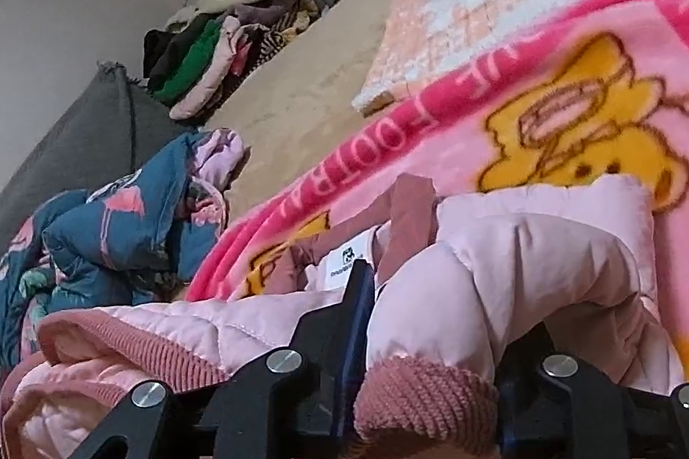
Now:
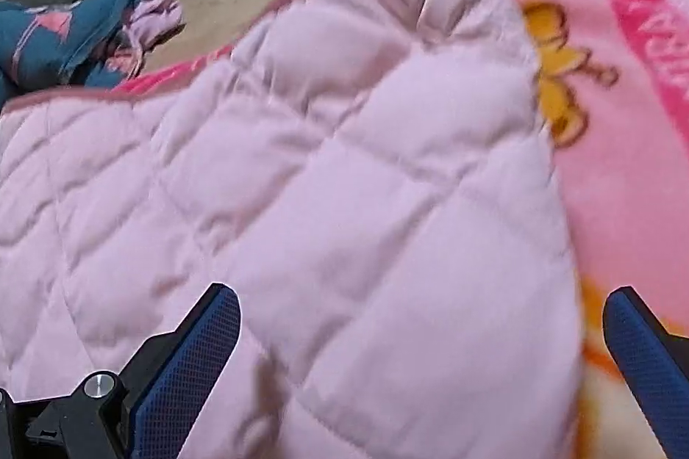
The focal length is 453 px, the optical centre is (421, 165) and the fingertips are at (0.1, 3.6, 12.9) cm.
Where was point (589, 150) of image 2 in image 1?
out of view
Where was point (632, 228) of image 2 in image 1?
out of view
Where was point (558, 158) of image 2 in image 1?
[670, 222]
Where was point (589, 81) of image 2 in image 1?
[674, 117]
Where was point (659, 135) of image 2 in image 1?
out of view
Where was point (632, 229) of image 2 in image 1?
out of view
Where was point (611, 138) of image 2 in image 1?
out of view
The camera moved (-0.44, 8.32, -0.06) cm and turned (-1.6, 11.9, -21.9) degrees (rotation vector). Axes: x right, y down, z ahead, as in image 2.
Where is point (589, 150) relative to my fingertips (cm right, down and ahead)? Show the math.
Same point in image 1: out of view, so can't triangulate
Estimated depth ≈ 28.6 cm
Right of the camera ≈ 11.1 cm
Down from the camera ≈ -1.0 cm
From the fingertips = (right, down, depth) - fingertips = (11.1, -1.0, 28.6) - (0.1, 3.6, 12.9) = (11.0, -4.6, 15.7) cm
If I closed now, would that point be between the fingertips? no
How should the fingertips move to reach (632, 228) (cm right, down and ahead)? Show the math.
Same point in image 1: out of view, so can't triangulate
Estimated depth ≈ 22.9 cm
Right of the camera ≈ 11.6 cm
Down from the camera ≈ 3.4 cm
From the fingertips = (right, down, depth) - fingertips = (11.6, 3.4, 22.9) - (0.1, 3.6, 12.9) = (11.5, -0.2, 10.0) cm
If I closed now, would that point be between the fingertips? no
